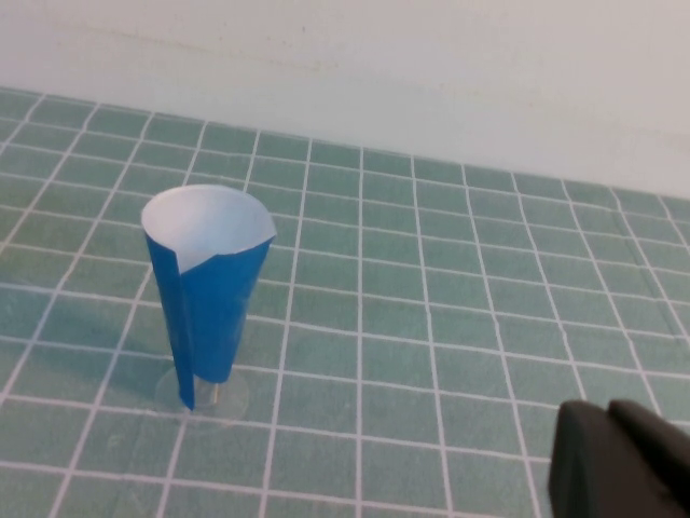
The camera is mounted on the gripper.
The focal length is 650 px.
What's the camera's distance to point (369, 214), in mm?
503 millimetres
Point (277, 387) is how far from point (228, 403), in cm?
2.9 centimetres
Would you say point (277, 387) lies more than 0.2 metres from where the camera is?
yes
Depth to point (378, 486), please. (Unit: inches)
13.0 inches
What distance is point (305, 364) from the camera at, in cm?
38.0 centimetres
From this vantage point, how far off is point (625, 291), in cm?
48.6 centimetres
